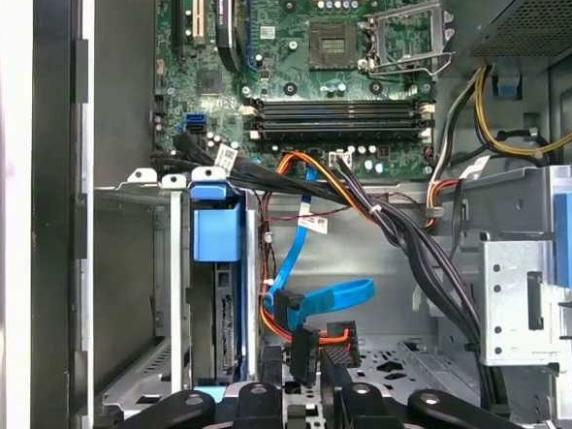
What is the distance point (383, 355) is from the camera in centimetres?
32.3

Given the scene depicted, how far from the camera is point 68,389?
0.18 metres

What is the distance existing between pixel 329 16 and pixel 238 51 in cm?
9.9

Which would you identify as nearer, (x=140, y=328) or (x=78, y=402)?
(x=78, y=402)

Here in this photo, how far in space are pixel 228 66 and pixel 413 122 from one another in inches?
6.30

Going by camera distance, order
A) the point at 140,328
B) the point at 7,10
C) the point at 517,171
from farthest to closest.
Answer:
the point at 7,10
the point at 140,328
the point at 517,171

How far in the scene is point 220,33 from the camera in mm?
271

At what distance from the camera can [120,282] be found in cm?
26.7

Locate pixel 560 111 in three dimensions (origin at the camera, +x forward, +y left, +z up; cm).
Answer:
(33.5, -23.8, 8.9)

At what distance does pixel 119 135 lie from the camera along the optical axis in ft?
0.84

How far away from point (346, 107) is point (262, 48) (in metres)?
0.09

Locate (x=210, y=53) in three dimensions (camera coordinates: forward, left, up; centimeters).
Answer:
(33.9, 6.7, 14.3)

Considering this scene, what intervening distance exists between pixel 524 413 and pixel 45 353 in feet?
0.83

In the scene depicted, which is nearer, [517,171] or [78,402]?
[78,402]

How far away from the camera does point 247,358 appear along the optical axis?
20.3 centimetres

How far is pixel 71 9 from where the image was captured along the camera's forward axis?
0.593ft

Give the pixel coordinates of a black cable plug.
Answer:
(304, 341)

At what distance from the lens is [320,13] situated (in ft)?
1.11
